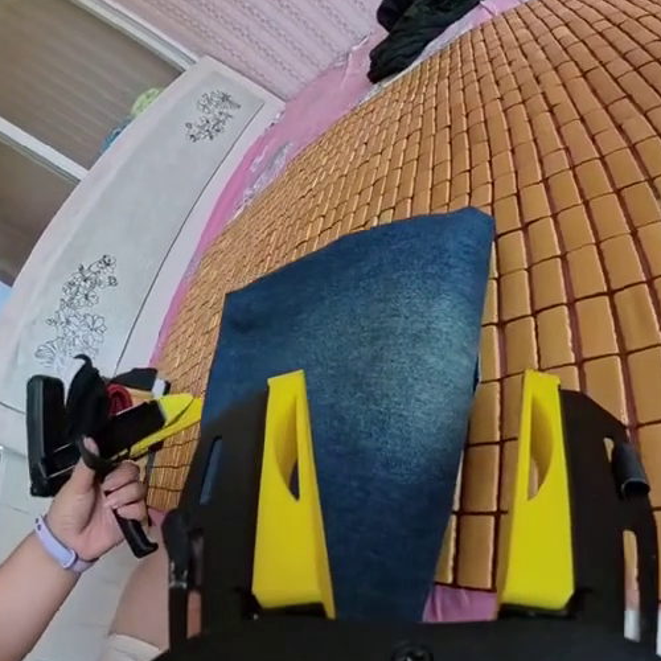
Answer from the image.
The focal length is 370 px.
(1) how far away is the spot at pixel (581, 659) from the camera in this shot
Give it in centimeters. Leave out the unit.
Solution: 3
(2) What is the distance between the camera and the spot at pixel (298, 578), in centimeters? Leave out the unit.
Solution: 6
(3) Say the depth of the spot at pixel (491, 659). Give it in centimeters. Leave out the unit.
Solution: 4
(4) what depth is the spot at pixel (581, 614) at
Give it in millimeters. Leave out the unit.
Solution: 41
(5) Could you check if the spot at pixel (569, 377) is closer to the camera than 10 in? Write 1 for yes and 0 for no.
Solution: 1
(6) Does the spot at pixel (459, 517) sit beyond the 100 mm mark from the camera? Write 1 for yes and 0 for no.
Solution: 1
